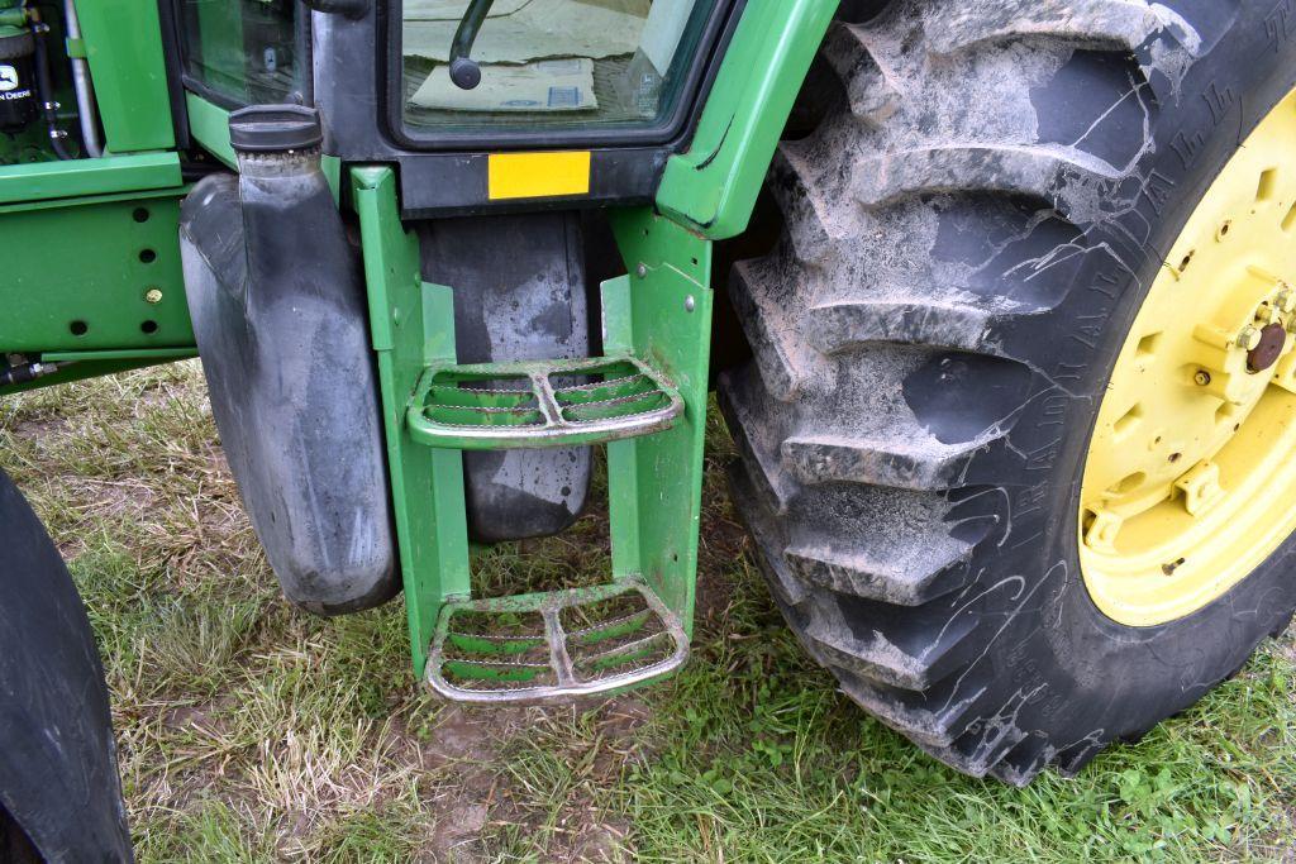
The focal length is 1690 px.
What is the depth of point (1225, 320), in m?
2.099
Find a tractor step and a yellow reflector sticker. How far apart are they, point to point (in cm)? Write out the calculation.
Tractor step: at (539, 404), depth ≈ 193.8 cm
Yellow reflector sticker: at (538, 175), depth ≈ 190.5 cm
Offset across the image ≈ 25.8 cm
Depth offset = 193.8 - 190.5 = 3.3 cm
Straight-line distance = √(offset across the image² + depth offset²) = √(25.8² + 3.3²) = 26.0 cm
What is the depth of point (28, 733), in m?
1.639
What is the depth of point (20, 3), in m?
2.008
